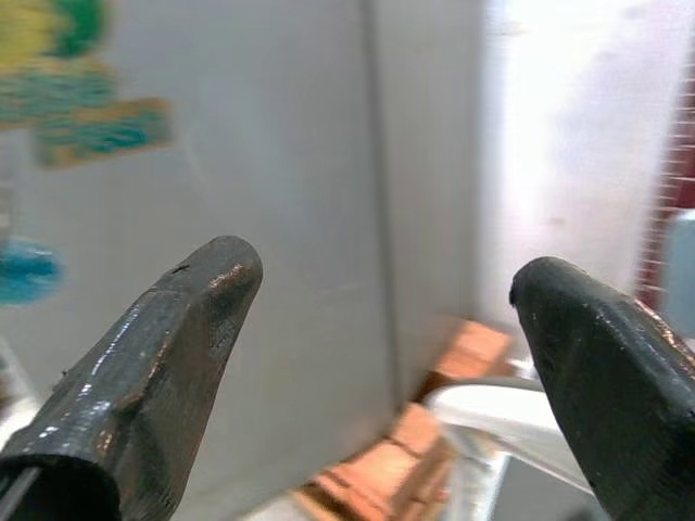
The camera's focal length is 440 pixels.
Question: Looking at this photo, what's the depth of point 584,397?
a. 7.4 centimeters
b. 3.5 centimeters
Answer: a

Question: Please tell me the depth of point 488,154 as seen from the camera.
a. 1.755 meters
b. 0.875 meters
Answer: b

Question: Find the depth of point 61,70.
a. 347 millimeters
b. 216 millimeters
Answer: a

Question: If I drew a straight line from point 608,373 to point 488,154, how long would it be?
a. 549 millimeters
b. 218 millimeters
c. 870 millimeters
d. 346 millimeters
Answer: c

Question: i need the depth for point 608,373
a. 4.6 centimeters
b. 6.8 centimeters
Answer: b

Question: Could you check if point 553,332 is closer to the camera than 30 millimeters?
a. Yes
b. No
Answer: b

